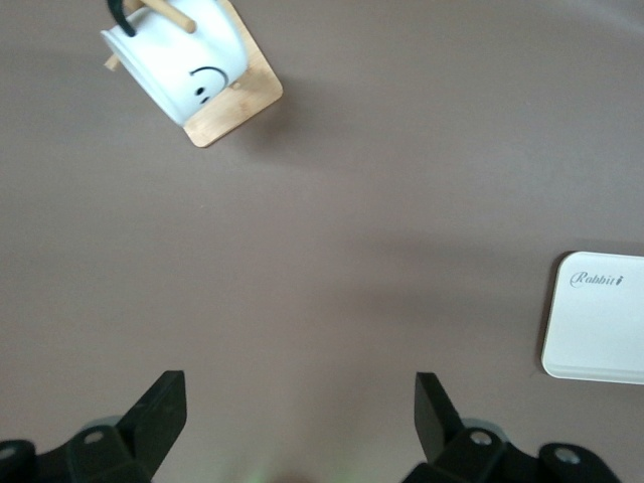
What is the distance between the camera and point (541,113)?

60.3cm

Find the depth of point (577,340).

65.5cm

At what distance from the camera does point (262,297) appear?

64.4cm

Less than 30cm from the camera: is that where point (229,100) is? (yes/no)

no

How far away does point (77,142) sit from the point where this was shot?

60.3cm

